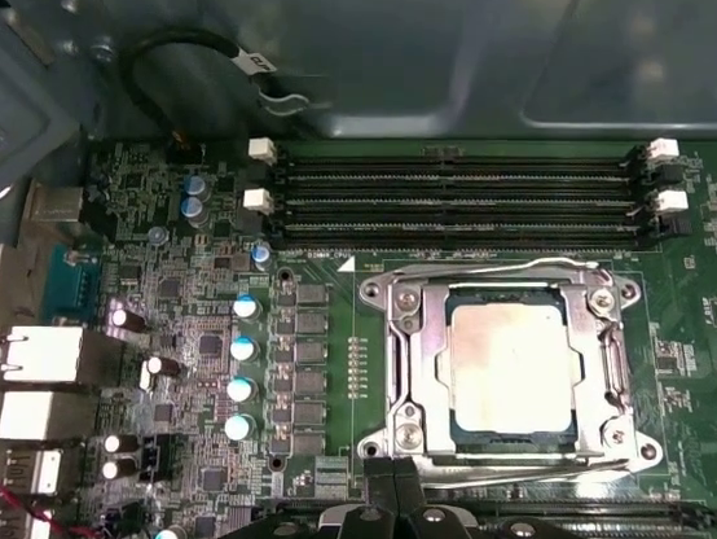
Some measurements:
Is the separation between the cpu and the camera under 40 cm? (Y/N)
Y

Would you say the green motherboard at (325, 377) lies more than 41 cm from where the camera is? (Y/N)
N

